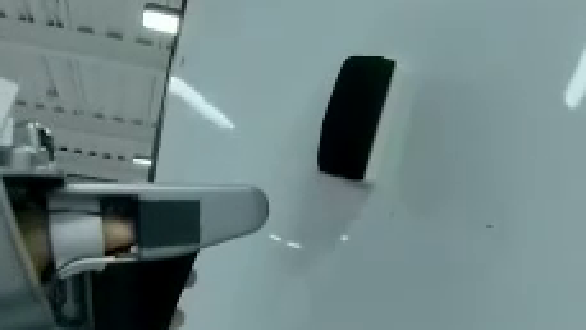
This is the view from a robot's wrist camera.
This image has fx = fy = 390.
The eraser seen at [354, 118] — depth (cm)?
Looks like 32.7 cm.
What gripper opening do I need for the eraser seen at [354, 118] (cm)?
Around 7.3 cm across.
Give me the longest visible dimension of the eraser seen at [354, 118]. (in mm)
Around 110 mm long.
